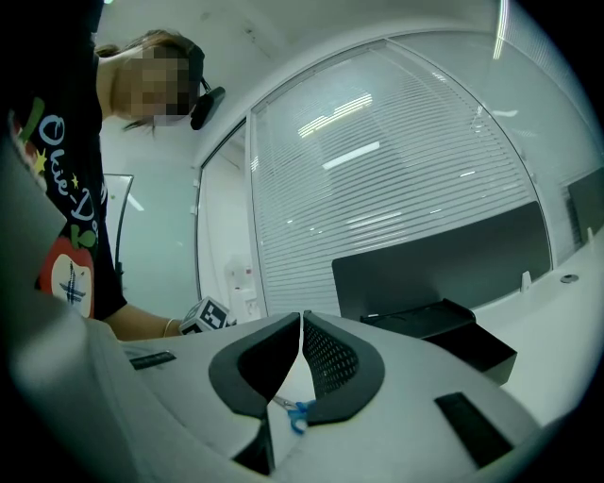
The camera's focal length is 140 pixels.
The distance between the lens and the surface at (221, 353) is 46mm.
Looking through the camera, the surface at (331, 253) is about 509mm away.
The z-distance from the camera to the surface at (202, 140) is 1385mm.
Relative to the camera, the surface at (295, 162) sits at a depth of 635mm.
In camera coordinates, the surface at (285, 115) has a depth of 728mm.
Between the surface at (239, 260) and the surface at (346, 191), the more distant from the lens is the surface at (239, 260).
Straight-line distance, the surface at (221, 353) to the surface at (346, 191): 544mm.
